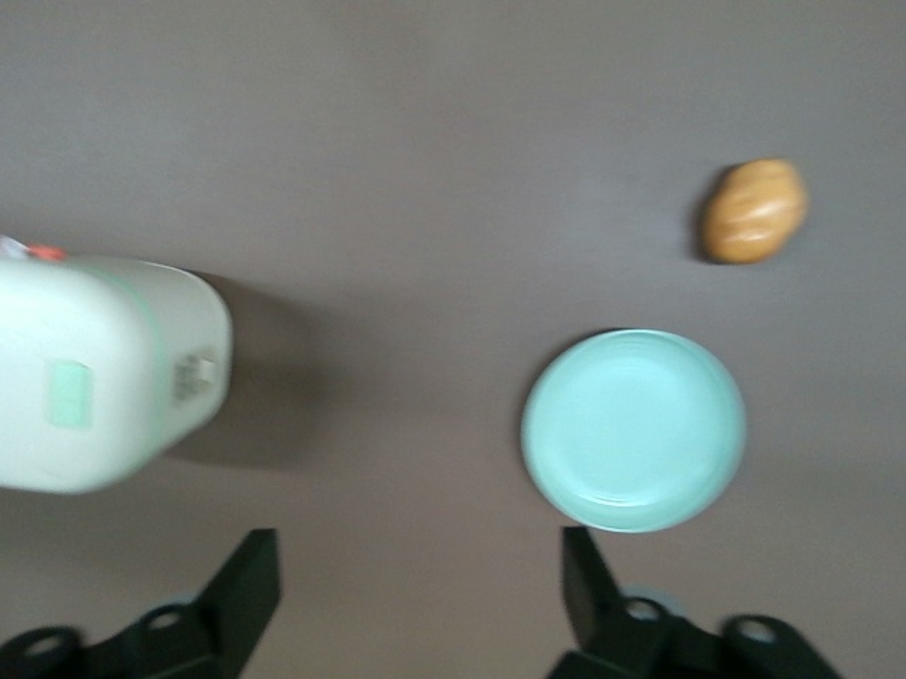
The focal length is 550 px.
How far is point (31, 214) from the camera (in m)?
0.523
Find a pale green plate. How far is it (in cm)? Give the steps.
Location: (633, 429)
Endpoints: (521, 431), (745, 431)
Span in pixels = 745 − 521 = 224 px
Actual span ≈ 21.8 cm
Depth = focal length × actual span ÷ span in pixels = 550 × 21.8 ÷ 224 = 53.5 cm
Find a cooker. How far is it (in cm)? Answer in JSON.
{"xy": [99, 375], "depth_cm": 35.6}
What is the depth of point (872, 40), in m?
0.473
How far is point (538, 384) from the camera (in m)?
0.528
